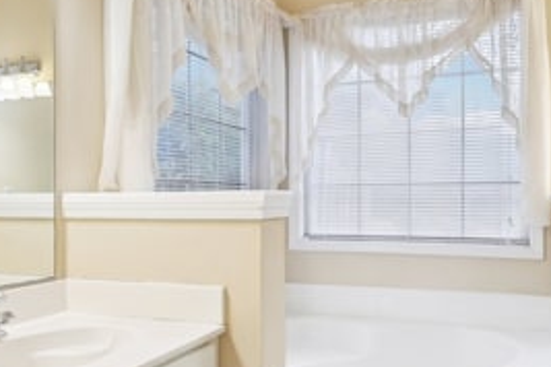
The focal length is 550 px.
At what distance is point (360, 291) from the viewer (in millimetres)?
2894

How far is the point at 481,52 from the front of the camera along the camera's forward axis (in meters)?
2.67

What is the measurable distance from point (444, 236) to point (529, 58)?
0.93m

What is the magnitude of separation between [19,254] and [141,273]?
335 mm

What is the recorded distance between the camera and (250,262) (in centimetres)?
147

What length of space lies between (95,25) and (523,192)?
196cm

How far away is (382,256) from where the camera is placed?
2888 millimetres

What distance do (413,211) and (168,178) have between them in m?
1.28

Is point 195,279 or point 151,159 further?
point 151,159

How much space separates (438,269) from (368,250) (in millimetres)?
373

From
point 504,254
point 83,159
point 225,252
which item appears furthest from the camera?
point 504,254

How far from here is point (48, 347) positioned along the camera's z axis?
56.1 inches

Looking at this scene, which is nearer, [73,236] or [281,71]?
[73,236]

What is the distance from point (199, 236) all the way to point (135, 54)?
0.72 metres

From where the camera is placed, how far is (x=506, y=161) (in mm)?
2684

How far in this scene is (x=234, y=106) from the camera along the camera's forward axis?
2652 millimetres

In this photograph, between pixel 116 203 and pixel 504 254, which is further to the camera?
pixel 504 254

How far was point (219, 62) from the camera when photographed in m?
2.41

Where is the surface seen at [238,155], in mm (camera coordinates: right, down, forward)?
(-187, -139, 2932)

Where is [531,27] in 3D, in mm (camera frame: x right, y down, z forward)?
(1193, -717, 2554)

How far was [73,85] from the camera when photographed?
1.78 meters

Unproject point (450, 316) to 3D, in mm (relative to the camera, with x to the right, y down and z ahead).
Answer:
(884, 670, 2700)

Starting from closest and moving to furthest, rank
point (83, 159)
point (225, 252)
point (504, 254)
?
1. point (225, 252)
2. point (83, 159)
3. point (504, 254)
